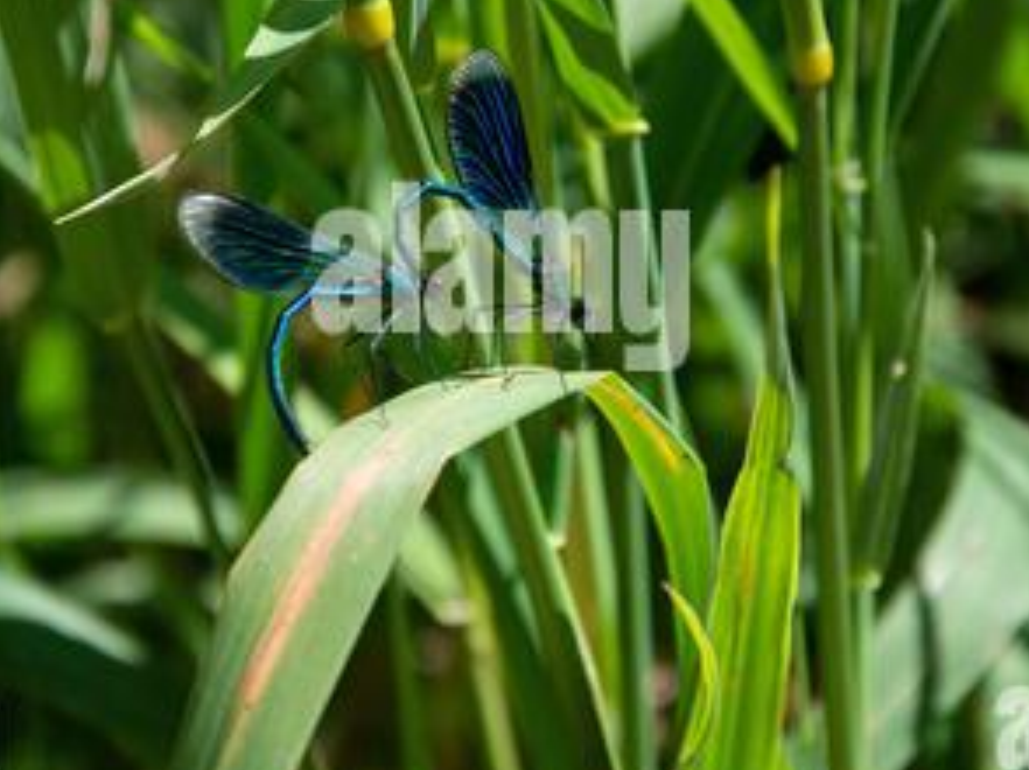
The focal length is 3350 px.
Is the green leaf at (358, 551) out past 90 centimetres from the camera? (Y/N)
N
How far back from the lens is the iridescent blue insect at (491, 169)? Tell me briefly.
About 53.9 centimetres from the camera.
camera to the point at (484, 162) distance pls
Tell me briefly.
Somewhere near 53.8 centimetres.
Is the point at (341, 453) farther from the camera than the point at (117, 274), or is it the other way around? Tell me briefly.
The point at (117, 274), I'd say.
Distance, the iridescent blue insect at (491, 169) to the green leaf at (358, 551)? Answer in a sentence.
The distance is about 8.0 centimetres.
